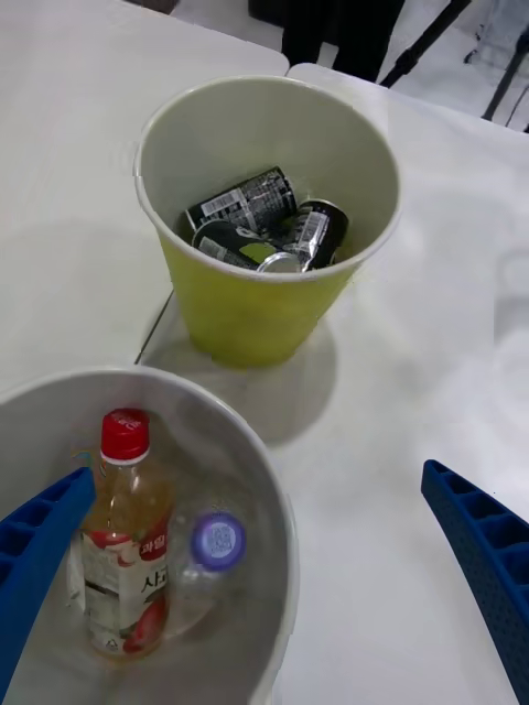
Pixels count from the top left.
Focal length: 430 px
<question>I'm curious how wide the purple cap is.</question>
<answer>About 0.030 metres</answer>
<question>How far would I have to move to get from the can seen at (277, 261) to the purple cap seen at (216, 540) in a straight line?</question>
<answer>About 0.200 metres</answer>
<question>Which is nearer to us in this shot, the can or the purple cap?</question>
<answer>The purple cap</answer>
